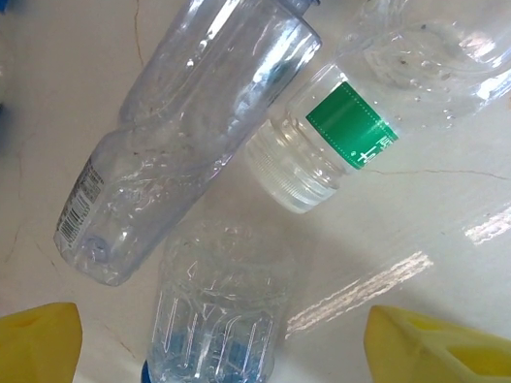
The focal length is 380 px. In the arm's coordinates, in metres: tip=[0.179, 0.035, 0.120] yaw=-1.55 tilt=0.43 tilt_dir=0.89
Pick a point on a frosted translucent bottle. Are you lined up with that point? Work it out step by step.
Frosted translucent bottle: pixel (436, 44)
Going straight down, the gripper lands at: (292, 214)
Gap right in the picture: about 0.049 m
Gap up in the picture: about 0.072 m
Picture right, in the arm's axes = (cos(yaw), sin(yaw)) = (cos(-1.55), sin(-1.55)) = (0.021, -1.000)
Picture up, in the arm's axes = (-sin(yaw), cos(yaw)) = (1.000, 0.021)
Move = gap right * picture right + gap up * picture up = 0.049 * (0.021, -1.000) + 0.072 * (1.000, 0.021) = (0.073, -0.047) m
Target = tip + move = (0.179, 0.035) + (0.073, -0.047) = (0.252, -0.012) m
Length of the move = sqrt(0.073^2 + (-0.047)^2) = 0.087 m
Lined up (within 0.02 m)? 0.087 >= 0.02, so no
